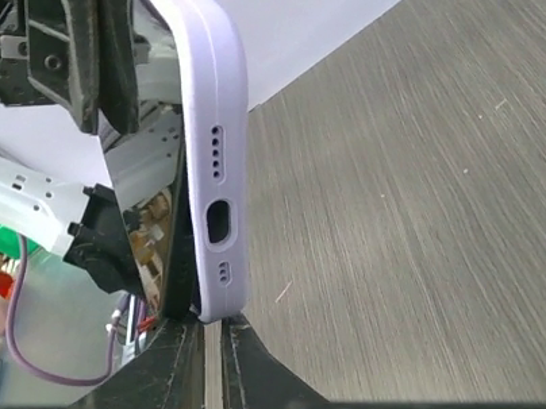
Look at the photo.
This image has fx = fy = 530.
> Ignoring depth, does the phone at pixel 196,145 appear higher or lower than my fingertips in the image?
higher
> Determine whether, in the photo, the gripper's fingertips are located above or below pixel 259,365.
above
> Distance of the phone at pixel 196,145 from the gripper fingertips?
approximately 2.6 in
